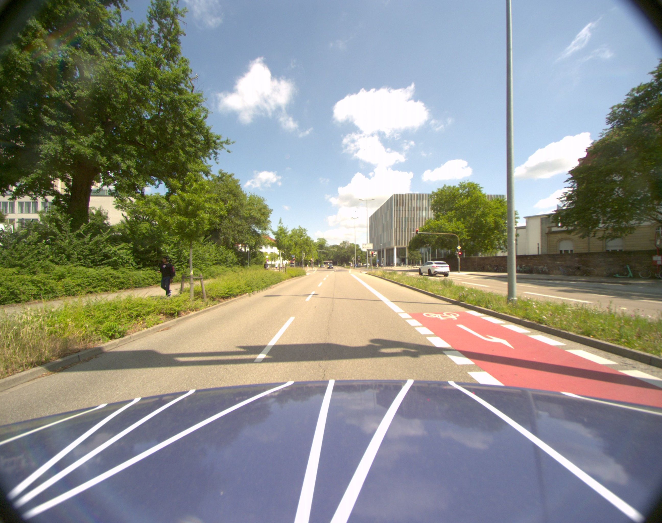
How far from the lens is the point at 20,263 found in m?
8.64

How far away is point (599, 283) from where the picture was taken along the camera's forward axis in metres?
17.7

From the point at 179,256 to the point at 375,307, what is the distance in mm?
15085

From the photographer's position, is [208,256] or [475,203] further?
[475,203]

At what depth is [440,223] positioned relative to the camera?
37.9 metres

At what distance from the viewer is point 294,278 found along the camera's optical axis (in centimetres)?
2410

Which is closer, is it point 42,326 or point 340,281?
point 42,326

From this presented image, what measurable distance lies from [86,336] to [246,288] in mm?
6977

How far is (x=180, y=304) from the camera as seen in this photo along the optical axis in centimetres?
694

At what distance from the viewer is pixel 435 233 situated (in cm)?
3483

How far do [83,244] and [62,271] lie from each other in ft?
5.75

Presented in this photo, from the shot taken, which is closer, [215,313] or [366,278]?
[215,313]

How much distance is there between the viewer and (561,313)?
18.6 ft

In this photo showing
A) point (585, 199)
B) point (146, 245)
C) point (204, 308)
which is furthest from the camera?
point (585, 199)

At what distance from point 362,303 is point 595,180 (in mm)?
22123

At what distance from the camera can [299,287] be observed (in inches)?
630

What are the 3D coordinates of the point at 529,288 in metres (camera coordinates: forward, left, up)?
(15.02, -12.76, -1.55)

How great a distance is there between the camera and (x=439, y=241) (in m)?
39.5

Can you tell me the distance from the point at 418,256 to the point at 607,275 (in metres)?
52.2

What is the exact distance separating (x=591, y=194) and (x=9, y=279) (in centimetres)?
3618

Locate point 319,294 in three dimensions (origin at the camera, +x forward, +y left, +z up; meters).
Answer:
(12.13, 0.65, -1.60)

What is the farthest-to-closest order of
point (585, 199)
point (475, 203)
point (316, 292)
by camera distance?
point (475, 203)
point (585, 199)
point (316, 292)

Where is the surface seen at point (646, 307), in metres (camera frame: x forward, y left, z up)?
(8.56, -11.55, -1.60)
